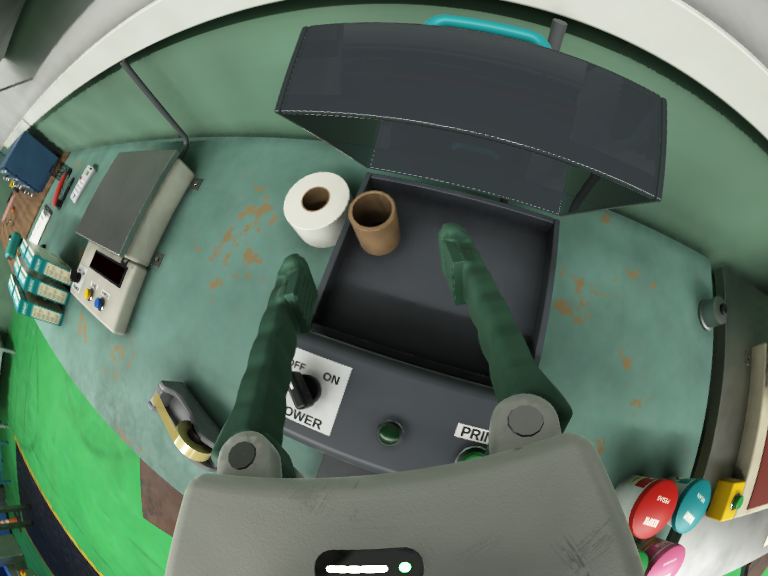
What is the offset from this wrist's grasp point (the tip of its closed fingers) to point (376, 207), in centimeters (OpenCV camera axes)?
(-0.3, -7.4, 14.7)

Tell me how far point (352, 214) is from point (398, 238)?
0.06 m

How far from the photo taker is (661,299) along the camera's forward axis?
358 millimetres

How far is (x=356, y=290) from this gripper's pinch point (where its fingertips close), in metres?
0.16

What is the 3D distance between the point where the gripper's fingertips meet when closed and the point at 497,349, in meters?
0.10

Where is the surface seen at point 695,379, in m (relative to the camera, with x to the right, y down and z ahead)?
(0.537, 0.158, 0.306)

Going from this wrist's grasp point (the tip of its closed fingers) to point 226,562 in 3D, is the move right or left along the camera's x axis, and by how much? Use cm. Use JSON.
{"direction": "left", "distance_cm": 2.6}

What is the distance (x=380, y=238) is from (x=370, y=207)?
1.75 inches

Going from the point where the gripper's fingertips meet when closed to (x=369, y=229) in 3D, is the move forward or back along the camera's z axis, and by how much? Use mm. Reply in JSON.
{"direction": "forward", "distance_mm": 108}

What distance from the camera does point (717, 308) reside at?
0.964 ft

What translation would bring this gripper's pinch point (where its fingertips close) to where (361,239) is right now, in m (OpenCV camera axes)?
(-0.018, -0.037, 0.136)

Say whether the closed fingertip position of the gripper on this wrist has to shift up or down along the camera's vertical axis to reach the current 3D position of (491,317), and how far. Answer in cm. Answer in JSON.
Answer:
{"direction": "down", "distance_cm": 2.4}

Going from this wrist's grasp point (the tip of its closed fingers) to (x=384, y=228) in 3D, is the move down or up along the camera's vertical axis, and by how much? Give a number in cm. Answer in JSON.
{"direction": "up", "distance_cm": 4.3}

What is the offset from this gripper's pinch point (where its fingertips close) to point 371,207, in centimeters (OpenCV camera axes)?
(-0.8, -7.4, 14.6)

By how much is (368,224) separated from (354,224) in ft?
0.21

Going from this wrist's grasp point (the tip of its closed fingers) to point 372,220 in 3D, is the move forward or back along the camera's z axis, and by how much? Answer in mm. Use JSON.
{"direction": "forward", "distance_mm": 171}

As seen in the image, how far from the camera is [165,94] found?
458 mm

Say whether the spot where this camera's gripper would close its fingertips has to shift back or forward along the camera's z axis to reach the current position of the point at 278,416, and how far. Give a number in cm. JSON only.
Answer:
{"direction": "back", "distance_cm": 7.6}

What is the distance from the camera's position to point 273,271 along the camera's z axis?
1.480 feet

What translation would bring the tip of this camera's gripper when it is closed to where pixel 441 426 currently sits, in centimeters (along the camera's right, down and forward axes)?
(5.0, 12.1, 3.8)
